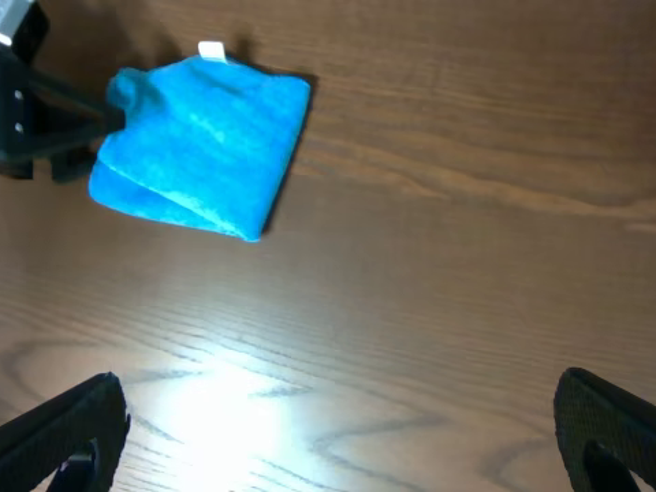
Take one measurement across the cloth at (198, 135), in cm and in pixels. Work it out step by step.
Physical span ~ 14.3 cm
Edge pixels: (180, 224), (215, 61)
Span in the image = sqrt((215 - 180)**2 + (224 - 61)**2) = 167 px
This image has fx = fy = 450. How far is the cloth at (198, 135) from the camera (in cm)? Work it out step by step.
Depth = focal length * physical span / span in the image = 450 * 14.3 / 167 = 38.5 cm
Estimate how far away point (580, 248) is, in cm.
35.4
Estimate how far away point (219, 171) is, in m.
0.368
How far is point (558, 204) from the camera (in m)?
0.357
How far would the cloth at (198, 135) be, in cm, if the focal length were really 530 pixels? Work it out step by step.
Depth = focal length * physical span / span in the image = 530 * 14.3 / 167 = 45.4 cm
